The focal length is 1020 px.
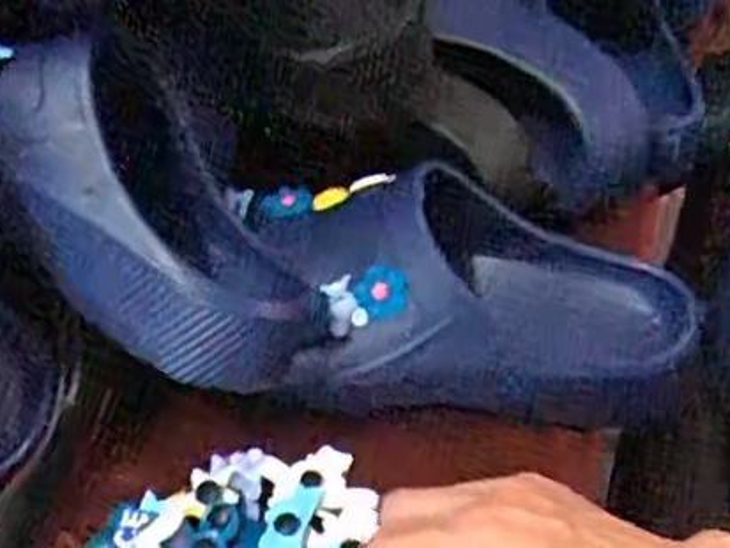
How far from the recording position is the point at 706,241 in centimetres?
76.6

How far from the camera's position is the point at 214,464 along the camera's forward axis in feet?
1.558

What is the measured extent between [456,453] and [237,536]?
11.9 centimetres

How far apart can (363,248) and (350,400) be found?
7.5 cm

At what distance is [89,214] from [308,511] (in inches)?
6.33

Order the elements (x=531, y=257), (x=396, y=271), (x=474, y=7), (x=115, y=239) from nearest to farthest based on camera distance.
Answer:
1. (x=115, y=239)
2. (x=396, y=271)
3. (x=531, y=257)
4. (x=474, y=7)

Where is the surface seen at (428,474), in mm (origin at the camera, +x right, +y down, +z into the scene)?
(32, 100, 508)

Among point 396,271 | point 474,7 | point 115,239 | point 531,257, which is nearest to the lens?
point 115,239

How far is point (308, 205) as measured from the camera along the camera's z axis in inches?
20.59

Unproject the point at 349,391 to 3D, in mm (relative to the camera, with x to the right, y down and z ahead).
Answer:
(-8, 57, 496)

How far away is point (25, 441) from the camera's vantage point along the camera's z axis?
1.468 feet

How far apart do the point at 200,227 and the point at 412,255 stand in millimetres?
102

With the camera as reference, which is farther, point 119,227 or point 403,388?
point 403,388

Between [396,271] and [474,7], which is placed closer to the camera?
[396,271]

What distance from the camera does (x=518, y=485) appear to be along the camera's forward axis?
37.6 centimetres

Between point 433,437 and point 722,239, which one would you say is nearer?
point 433,437

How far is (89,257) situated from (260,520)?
5.56 inches

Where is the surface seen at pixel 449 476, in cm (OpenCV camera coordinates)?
(4.2, 10.0, 50.6)

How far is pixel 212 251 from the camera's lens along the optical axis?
484 mm

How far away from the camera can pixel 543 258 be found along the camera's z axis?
0.524 metres

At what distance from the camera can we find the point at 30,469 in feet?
1.472

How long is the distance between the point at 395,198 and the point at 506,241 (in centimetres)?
6.8

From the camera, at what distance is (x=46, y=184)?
0.424m
